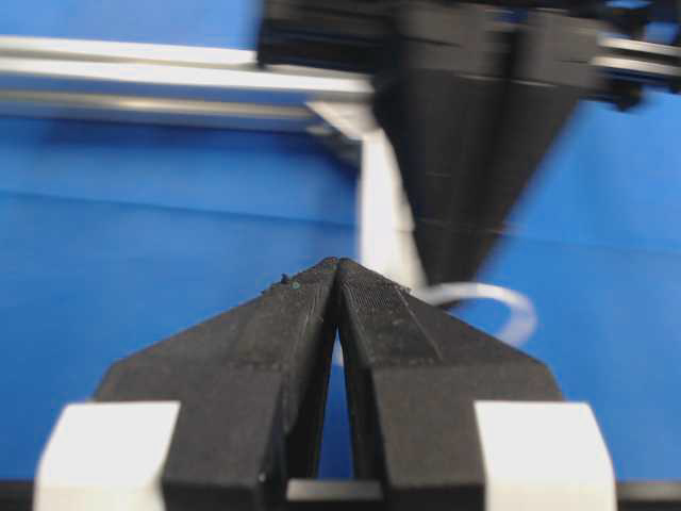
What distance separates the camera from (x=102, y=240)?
0.979ft

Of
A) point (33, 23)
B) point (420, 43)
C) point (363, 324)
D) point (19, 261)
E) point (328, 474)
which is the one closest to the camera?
point (363, 324)

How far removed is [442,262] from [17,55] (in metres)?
0.25

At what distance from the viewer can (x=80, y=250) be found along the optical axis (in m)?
0.29

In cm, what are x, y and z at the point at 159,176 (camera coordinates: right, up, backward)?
(-8.1, 3.6, -32.6)

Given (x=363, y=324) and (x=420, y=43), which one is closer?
(x=363, y=324)

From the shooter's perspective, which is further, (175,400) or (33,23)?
(33,23)

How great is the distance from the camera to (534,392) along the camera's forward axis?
2.79 inches

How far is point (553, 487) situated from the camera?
6.1 cm

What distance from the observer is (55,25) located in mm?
398

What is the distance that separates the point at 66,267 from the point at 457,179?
0.18 metres

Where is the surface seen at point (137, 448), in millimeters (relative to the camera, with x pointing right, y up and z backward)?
(-18, -19, -64)

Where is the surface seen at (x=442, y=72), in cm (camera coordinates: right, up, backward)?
(3.2, 5.0, -19.1)

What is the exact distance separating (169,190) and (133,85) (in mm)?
55

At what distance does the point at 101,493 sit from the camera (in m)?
0.06

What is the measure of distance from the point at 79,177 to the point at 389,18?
0.615 feet

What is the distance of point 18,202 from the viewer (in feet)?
1.01

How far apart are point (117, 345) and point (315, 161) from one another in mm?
135

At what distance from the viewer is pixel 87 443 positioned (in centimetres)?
6.5

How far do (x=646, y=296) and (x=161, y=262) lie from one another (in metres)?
0.21

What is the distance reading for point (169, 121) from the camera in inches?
13.58

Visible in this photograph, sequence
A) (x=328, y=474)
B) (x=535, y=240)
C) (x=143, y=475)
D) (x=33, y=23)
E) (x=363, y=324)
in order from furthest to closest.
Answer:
(x=33, y=23), (x=535, y=240), (x=328, y=474), (x=363, y=324), (x=143, y=475)

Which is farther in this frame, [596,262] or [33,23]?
[33,23]
